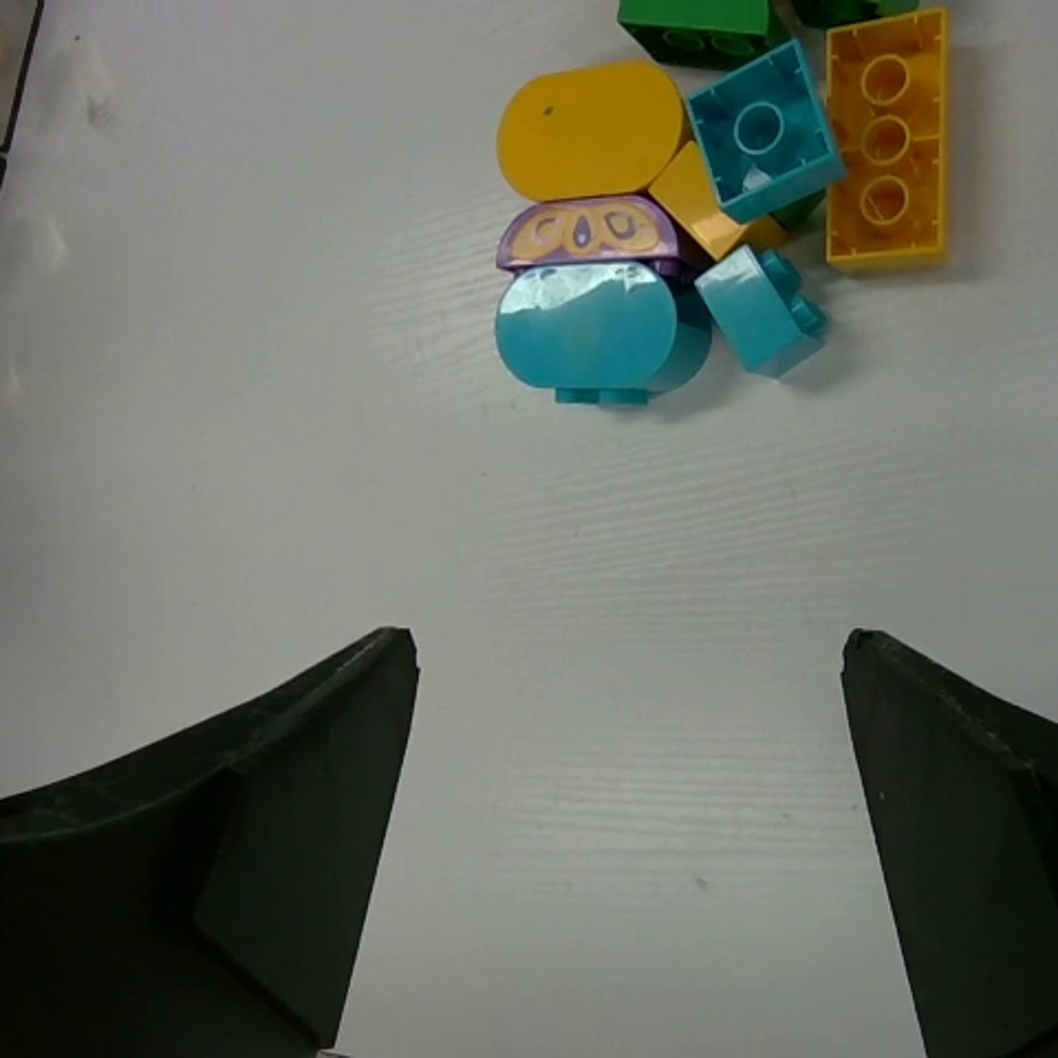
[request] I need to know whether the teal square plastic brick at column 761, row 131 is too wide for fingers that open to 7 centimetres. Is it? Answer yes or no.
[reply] No
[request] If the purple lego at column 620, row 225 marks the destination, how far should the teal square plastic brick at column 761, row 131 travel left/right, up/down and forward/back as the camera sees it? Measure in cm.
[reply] 3.6 centimetres to the left, 1.3 centimetres down, 3.5 centimetres forward
